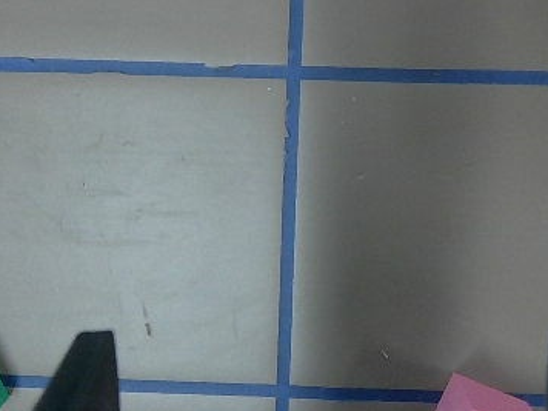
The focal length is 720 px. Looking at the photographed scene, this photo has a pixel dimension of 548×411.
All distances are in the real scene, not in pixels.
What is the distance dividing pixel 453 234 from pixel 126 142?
24.5cm

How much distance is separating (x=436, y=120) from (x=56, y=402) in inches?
16.89

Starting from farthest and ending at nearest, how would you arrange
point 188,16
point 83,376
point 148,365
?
point 148,365
point 188,16
point 83,376

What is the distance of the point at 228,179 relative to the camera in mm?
521

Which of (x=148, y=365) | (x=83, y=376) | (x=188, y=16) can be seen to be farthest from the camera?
(x=148, y=365)

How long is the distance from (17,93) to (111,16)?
3.47 inches

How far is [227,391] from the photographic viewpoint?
54.9 centimetres

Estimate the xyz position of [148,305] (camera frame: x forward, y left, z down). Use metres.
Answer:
(0.539, 0.093, 0.074)

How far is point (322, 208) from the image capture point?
0.522 meters

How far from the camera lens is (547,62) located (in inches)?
19.64

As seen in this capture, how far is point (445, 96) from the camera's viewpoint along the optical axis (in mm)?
505

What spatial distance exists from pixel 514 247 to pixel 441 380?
11.4cm

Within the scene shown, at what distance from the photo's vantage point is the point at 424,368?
1.772 ft

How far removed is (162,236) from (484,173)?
23.7 centimetres

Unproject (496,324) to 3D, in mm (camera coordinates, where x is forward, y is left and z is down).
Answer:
(532, -163, 87)

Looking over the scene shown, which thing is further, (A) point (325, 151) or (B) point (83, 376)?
(A) point (325, 151)

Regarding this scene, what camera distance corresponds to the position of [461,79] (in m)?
0.503

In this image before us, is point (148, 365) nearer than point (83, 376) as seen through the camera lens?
No

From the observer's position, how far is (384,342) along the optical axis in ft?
1.764

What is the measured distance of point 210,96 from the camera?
511 mm

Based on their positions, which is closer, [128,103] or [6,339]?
[128,103]

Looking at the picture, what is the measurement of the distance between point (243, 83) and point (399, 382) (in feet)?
0.816

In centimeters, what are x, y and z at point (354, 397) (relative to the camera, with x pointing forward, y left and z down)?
(54.6, -6.0, 14.3)
